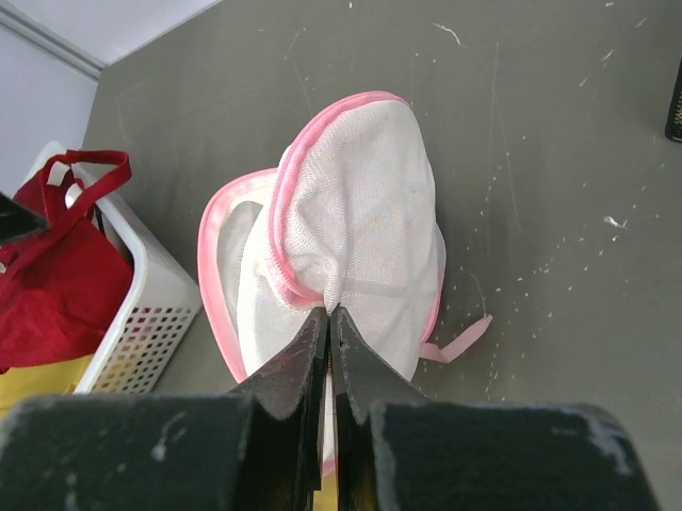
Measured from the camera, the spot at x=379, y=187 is 16.0 centimeters away.
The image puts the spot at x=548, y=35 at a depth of 31.6 centimeters.
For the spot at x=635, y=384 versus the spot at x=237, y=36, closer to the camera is the spot at x=635, y=384.
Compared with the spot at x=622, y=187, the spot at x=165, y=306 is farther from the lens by 13.2 centimeters.
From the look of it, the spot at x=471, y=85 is 34.1 centimeters from the camera.
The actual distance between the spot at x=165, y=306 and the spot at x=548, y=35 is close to 39.8 centimeters.
